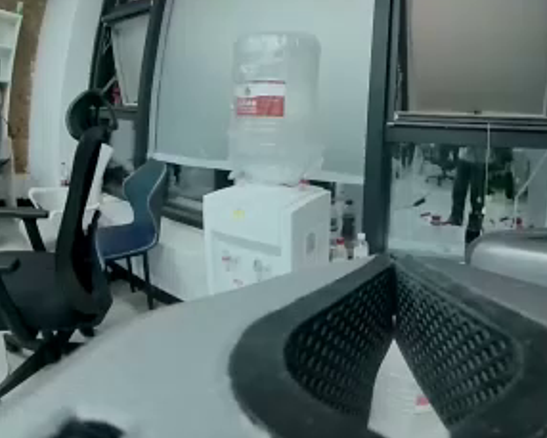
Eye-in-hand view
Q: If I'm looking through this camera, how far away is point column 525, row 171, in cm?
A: about 109.0 centimeters
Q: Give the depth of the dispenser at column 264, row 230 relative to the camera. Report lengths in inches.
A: about 32.5 inches
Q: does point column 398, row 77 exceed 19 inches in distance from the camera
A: yes
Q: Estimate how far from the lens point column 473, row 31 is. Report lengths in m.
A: about 0.888 meters
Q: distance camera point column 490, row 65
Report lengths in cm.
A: about 90.8 centimeters
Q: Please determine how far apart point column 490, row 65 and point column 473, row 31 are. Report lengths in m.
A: about 0.189 meters
